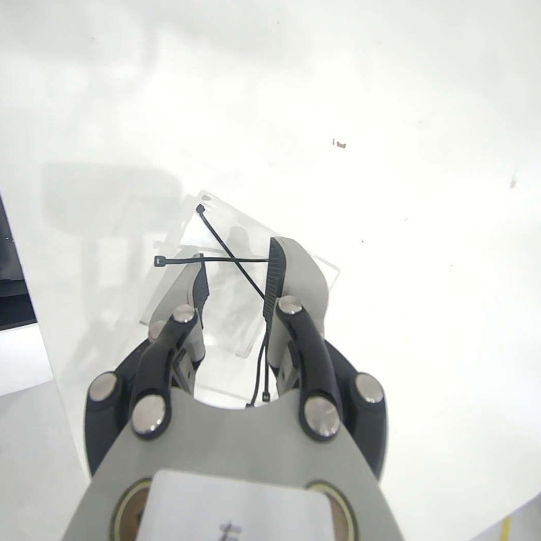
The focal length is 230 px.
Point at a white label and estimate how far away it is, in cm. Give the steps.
Pixel: (185, 506)
Endpoints: (146, 505), (329, 505)
Apparent size = 329 − 146 = 183 px
Physical size ≈ 3.4 cm
Distance from the camera = focal length × physical size / apparent size = 230 × 3.4 / 183 = 4.3 cm
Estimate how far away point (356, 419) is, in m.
0.060
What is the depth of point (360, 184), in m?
0.177
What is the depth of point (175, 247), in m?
0.147
